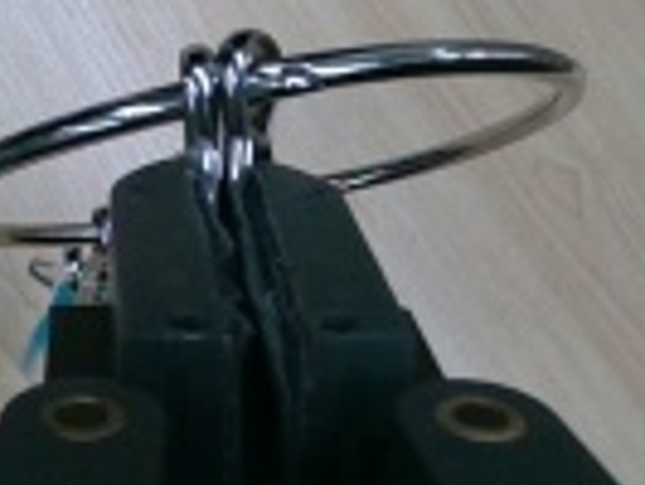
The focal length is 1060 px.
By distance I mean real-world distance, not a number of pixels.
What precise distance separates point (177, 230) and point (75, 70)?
21.0cm

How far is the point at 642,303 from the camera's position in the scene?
0.33 m

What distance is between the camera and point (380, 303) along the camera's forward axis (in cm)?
8.5

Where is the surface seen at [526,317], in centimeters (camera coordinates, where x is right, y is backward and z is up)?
(5.6, -32.0, -2.1)

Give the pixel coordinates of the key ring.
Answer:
[361, 60]

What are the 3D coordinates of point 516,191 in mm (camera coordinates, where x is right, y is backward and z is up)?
(55, -323, 15)

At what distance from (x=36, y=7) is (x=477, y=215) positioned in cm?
14.2

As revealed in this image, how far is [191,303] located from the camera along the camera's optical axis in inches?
3.33

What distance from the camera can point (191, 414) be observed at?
81 mm

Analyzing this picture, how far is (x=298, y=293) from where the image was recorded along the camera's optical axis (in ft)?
0.28

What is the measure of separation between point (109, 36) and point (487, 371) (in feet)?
0.47

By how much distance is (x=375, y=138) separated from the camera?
1.030 feet

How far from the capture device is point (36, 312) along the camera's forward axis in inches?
11.11

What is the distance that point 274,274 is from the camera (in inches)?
3.63

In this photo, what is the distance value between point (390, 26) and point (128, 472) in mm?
265

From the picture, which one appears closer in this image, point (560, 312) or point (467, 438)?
point (467, 438)
